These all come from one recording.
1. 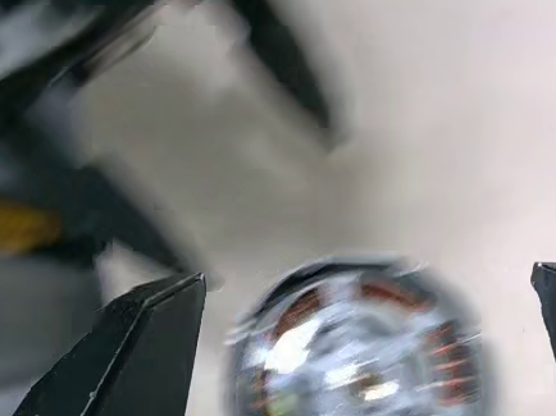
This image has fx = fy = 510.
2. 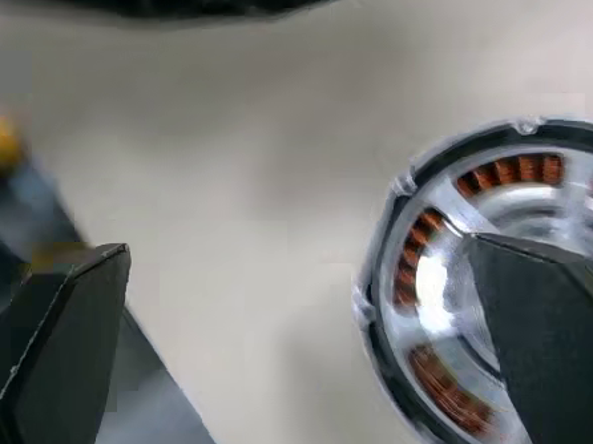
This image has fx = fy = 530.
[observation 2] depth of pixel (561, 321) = 0.080 meters
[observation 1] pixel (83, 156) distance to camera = 0.134 meters
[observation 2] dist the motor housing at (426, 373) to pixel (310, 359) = 0.047 meters
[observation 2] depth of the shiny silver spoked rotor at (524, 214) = 0.131 meters
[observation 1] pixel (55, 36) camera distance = 0.116 meters
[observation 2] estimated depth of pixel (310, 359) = 0.163 meters
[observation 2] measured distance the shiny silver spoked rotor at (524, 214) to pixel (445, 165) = 0.022 meters
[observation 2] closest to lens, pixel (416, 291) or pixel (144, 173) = Pixel (416, 291)
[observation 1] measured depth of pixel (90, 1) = 0.116 meters
